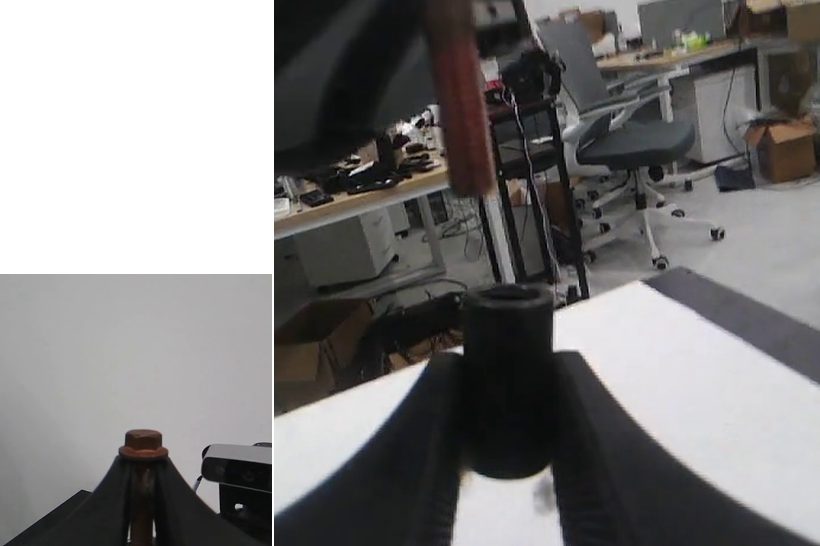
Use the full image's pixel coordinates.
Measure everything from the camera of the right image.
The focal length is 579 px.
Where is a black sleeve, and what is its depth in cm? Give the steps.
Position in the image: (506, 380)
Edges: (507, 284), (507, 478)
Apparent span = 478 - 284 = 194 px
True span ≈ 3.6 cm
Depth = focal length · true span / apparent span = 579 · 3.6 / 194 = 10.7 cm
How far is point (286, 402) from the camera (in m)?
2.091
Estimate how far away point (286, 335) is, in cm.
216.4
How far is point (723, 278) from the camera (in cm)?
230.9
